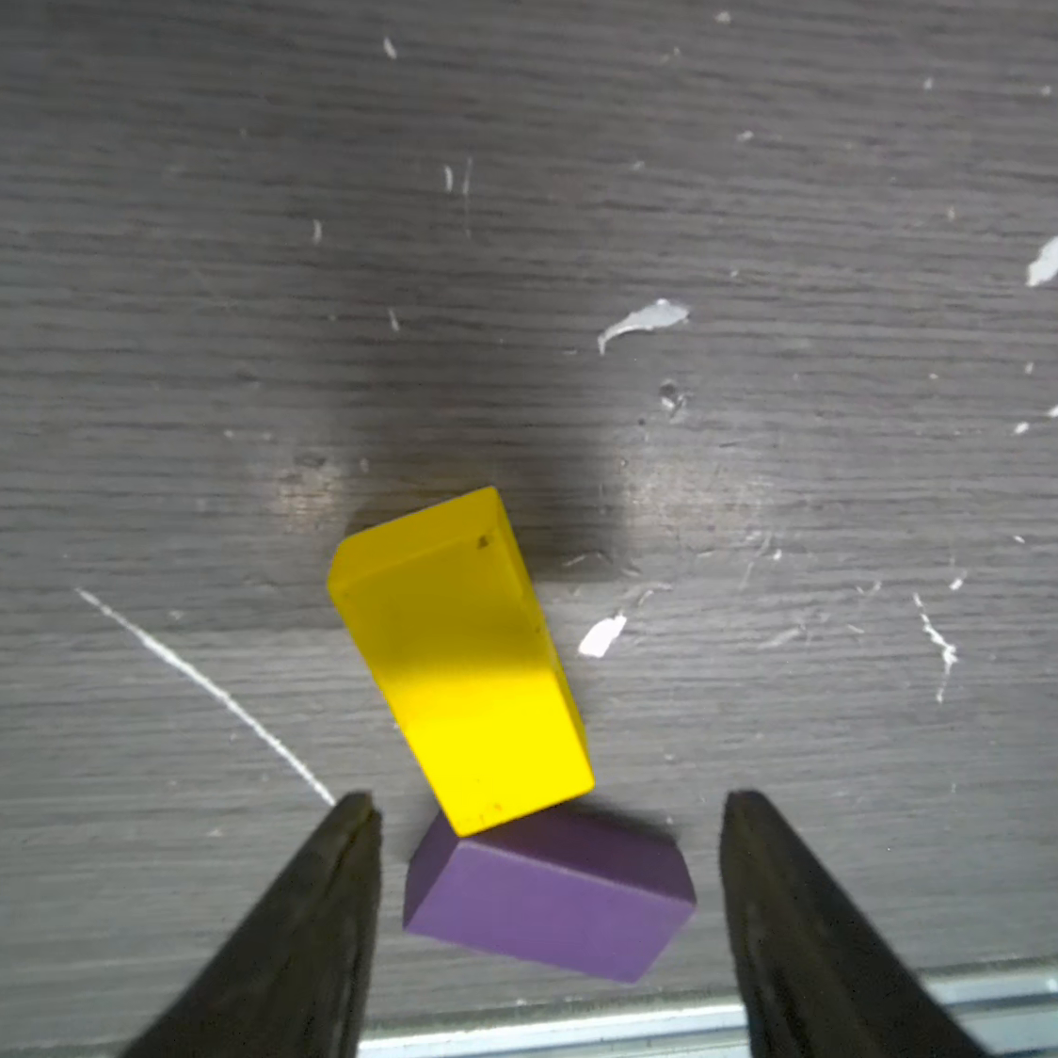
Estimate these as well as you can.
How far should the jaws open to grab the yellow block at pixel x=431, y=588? The span of the yellow block at pixel x=431, y=588 from edge to edge is 0.030 metres.
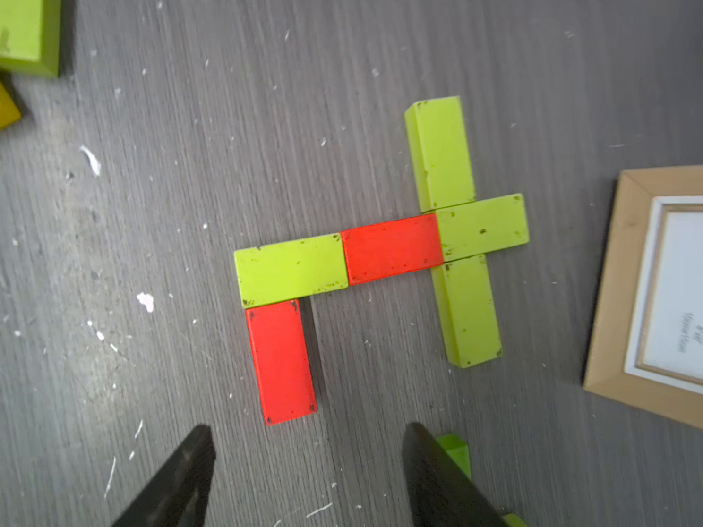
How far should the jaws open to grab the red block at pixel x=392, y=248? The span of the red block at pixel x=392, y=248 from edge to edge is 0.028 metres.
